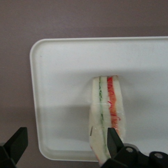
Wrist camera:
In the gripper's forward direction, the gap from the tips to the sandwich at (107, 115) measures 4.9 cm.
Measured sideways from the fingers, the position of the sandwich at (107, 115) is 5.8 cm right.
